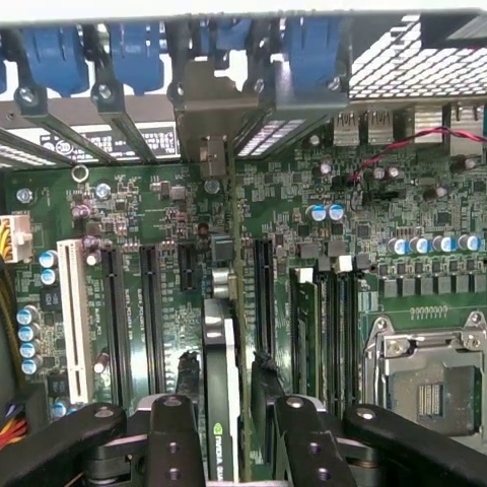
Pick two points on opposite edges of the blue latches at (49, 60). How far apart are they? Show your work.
Actual size: about 1.3 cm
Edges: (29, 66), (82, 53)
Size in pixels = sqrt((82 - 29)^2 + (66 - 53)^2) = 55 px
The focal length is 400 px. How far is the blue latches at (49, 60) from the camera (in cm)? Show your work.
Distance from the camera = focal length * actual size / size in pixels = 400 * 1.3 / 55 = 9.5 cm
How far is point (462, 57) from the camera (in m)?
0.132
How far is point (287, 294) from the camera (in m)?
0.222
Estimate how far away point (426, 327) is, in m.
0.228
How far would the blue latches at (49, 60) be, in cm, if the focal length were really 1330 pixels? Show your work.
Distance from the camera = focal length * actual size / size in pixels = 1330 * 1.3 / 55 = 31.4 cm
